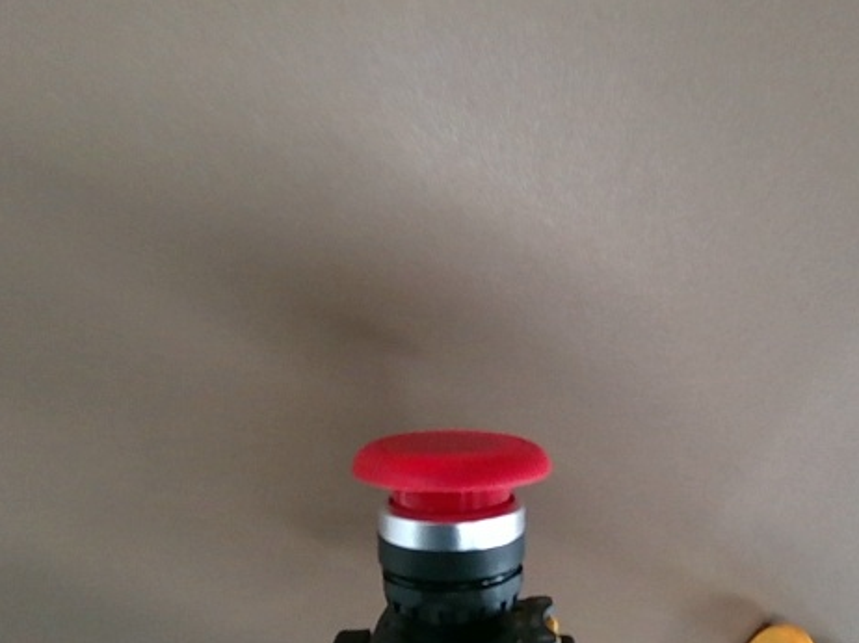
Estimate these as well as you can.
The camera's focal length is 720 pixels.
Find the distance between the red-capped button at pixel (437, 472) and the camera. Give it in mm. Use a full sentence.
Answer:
The red-capped button at pixel (437, 472) is at a depth of 130 mm.
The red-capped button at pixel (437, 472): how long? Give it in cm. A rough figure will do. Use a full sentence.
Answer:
From one end to the other, the red-capped button at pixel (437, 472) is roughly 4 cm.
